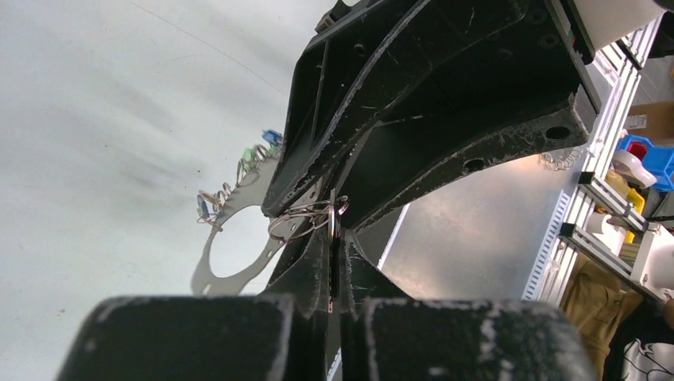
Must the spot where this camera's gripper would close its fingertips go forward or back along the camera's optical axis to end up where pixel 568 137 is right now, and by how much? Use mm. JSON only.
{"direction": "back", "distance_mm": 23}

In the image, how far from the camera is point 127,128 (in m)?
0.376

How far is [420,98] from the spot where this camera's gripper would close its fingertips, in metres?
0.074

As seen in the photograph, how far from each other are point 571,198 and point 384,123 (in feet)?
2.368

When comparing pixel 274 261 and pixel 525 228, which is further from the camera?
pixel 525 228

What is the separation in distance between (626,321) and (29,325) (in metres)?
1.180

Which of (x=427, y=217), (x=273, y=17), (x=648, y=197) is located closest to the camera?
(x=273, y=17)

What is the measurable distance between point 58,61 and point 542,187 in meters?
0.786

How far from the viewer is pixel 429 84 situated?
0.149m

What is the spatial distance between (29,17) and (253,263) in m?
0.348

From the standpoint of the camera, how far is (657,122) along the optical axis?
192.1 centimetres

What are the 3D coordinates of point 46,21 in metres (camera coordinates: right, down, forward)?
(-0.295, -0.171, 0.341)

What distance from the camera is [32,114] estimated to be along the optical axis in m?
0.340

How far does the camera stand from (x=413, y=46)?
0.111 meters

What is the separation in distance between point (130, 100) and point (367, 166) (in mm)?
328

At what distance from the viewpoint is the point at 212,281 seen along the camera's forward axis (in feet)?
1.393

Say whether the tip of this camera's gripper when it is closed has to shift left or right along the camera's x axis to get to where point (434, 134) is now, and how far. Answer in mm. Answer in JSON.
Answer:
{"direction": "right", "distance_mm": 44}

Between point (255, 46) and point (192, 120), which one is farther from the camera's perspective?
point (255, 46)

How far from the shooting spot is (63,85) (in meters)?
0.349

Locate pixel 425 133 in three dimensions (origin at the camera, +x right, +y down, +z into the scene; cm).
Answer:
(4.0, -2.6, 15.8)

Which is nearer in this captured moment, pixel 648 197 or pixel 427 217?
pixel 427 217

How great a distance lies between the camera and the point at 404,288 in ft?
1.804

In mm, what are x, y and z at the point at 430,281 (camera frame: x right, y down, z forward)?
(153, 152, 574)

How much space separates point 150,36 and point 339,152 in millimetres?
358

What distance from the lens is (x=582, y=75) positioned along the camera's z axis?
11.6 cm

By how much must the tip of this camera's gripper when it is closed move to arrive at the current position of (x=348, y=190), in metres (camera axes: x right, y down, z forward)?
(0.006, -0.019, 0.026)

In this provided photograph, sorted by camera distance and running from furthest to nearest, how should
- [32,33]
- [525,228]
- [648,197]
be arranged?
[648,197] → [525,228] → [32,33]
